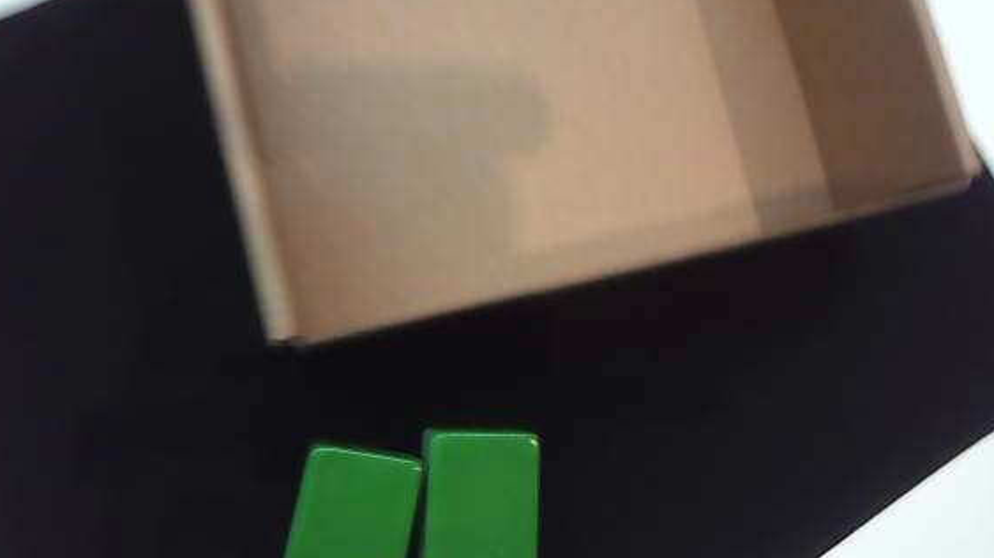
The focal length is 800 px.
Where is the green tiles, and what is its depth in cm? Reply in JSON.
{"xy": [479, 505], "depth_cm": 22.9}
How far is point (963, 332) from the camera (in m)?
0.289
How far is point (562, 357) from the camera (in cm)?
26.2
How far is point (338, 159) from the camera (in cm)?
25.6
